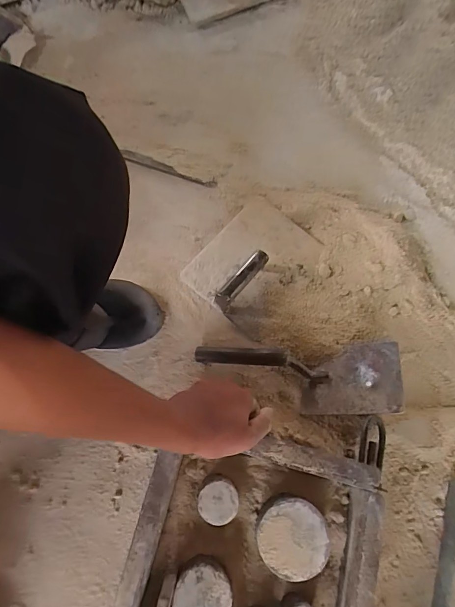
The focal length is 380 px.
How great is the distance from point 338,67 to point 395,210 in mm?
369

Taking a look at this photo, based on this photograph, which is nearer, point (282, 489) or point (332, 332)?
point (282, 489)

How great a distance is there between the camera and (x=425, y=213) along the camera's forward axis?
0.707m

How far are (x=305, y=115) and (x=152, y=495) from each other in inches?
28.53

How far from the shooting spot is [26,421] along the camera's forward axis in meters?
0.246

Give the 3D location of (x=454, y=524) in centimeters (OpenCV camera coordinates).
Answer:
(28.9, 28.1, 48.6)

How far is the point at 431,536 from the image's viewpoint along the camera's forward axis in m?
0.500

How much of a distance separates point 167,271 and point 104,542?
395 millimetres

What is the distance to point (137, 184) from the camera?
691 mm

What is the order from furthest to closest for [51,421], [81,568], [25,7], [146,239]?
1. [25,7]
2. [146,239]
3. [81,568]
4. [51,421]

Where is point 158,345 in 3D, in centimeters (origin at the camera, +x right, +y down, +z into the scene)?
(-10.6, 6.4, 58.4)

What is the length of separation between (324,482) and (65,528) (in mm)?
344

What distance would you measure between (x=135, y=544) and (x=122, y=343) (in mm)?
271

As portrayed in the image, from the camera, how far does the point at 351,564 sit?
39.2 cm

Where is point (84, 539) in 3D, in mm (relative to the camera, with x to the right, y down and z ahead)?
(-187, 310, 502)

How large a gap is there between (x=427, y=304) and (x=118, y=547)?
1.864 feet

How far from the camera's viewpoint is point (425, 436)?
20.73 inches

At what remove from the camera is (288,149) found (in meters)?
0.734

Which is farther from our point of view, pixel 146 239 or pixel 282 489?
pixel 146 239

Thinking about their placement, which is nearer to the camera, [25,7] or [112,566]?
[112,566]

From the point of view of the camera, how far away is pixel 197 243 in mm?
655

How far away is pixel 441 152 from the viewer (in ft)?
2.355

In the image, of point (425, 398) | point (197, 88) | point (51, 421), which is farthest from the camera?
point (197, 88)
